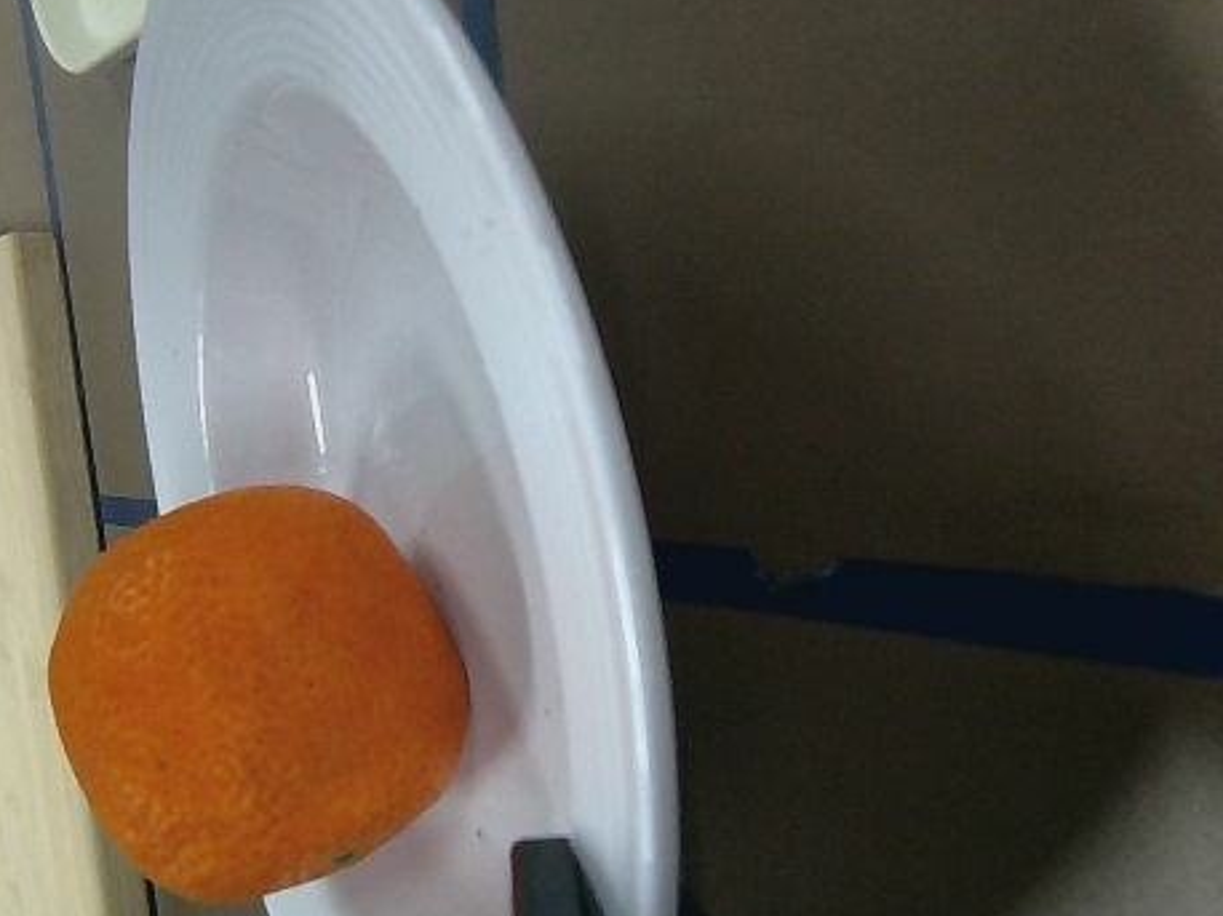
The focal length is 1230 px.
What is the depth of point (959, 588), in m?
0.156
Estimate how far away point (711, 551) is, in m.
0.191
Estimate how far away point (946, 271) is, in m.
0.151
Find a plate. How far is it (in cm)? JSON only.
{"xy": [361, 324], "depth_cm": 23.0}
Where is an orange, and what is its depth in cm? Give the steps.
Position in the image: (263, 682)
Edges: (78, 780), (431, 603)
Span in the image = √((431 − 78)² + (780 − 603)²) = 395 px
True span ≈ 6.4 cm
Distance = focal length × true span / span in the image = 1230 × 6.4 / 395 = 19.9 cm
